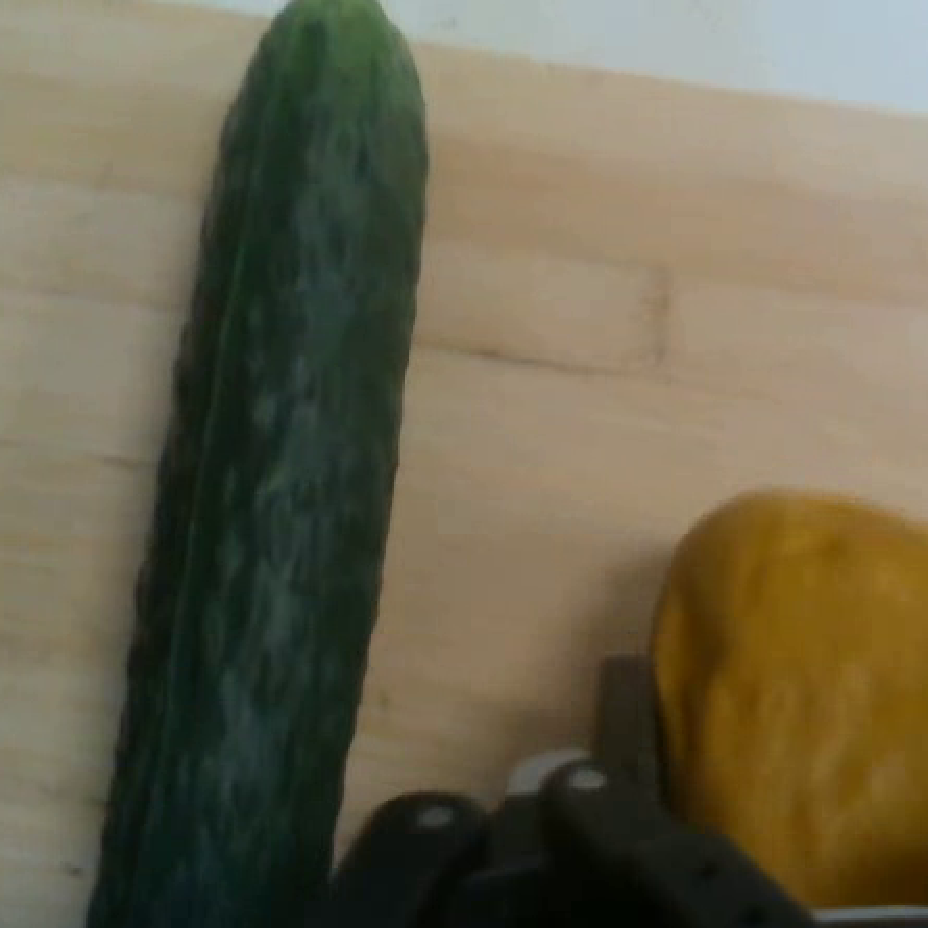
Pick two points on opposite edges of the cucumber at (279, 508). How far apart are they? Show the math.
Real span ≈ 3.8 cm
Endpoints: (156, 489), (389, 526)
Span in the image = √((389 - 156)² + (526 - 489)²) = 236 px
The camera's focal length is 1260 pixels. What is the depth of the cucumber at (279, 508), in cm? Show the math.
Distance = focal length · real span / span in the image = 1260 · 3.8 / 236 = 20.3 cm
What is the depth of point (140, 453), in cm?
23.9
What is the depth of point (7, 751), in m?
0.222
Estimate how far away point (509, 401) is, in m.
0.247
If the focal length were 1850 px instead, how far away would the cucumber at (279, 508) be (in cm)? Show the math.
Distance = focal length · real span / span in the image = 1850 · 3.8 / 236 = 29.8 cm
